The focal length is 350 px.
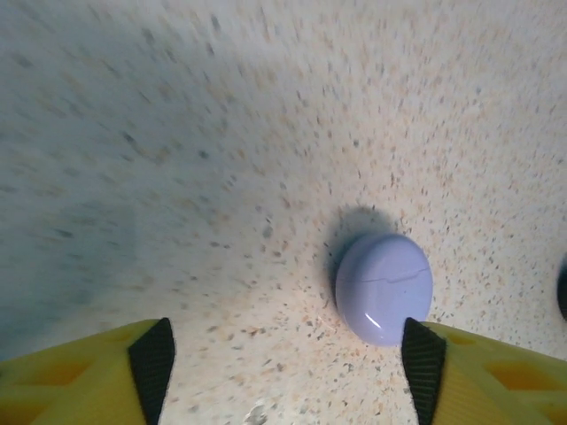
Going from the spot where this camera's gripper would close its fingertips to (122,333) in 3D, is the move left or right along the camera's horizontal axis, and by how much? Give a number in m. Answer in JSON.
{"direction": "left", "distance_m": 0.039}

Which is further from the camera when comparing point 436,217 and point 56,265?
point 436,217

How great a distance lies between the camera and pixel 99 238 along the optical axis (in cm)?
11.0

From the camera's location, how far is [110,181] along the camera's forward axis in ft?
0.368

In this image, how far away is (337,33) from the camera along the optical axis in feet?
0.533

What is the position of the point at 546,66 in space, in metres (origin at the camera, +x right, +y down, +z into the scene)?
(0.200, -0.111, 0.260)

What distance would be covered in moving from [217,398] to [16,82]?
0.122m

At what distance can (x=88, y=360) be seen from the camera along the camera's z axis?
0.232 feet

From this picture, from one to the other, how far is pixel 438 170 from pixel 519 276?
102 mm

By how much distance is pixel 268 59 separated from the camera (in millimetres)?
143

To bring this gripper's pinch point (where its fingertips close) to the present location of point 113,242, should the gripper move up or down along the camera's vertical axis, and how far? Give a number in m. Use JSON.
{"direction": "up", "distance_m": 0.024}

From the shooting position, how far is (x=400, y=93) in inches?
7.11

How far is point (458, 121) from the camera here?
8.01 inches

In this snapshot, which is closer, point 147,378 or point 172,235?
point 147,378

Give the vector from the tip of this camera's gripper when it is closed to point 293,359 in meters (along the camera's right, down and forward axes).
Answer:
(0.003, 0.026, 0.048)

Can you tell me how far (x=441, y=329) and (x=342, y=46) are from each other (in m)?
0.135

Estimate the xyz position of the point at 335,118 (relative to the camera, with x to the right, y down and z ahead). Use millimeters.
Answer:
(24, -43, 159)

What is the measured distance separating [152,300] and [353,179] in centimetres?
10.0

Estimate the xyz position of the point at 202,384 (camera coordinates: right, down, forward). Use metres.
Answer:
(-0.029, 0.062, 0.123)

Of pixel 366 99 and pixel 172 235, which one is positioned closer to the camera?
pixel 172 235

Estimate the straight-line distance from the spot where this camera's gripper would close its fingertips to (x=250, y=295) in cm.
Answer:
4.3

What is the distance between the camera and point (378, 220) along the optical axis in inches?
6.62

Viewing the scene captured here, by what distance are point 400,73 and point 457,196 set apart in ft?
0.253

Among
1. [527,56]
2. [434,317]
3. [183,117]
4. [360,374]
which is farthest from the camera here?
[527,56]

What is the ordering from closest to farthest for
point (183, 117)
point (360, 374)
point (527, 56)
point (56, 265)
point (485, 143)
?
point (56, 265) → point (183, 117) → point (360, 374) → point (485, 143) → point (527, 56)

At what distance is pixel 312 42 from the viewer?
155 millimetres

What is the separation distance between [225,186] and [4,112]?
0.070 metres
